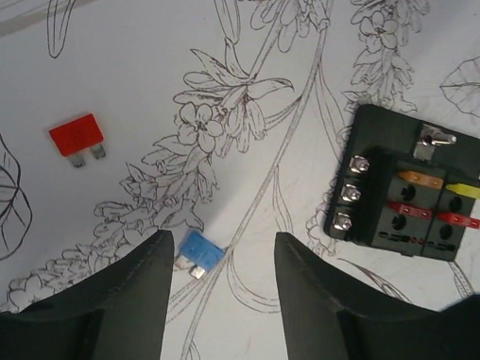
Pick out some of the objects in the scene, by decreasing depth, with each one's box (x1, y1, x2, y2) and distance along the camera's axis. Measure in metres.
1. blue blade fuse: [175, 231, 225, 279], 0.179 m
2. red blade fuse: [388, 201, 432, 219], 0.172 m
3. yellow blade fuse: [399, 171, 443, 189], 0.170 m
4. red blade fuse: [49, 113, 106, 167], 0.154 m

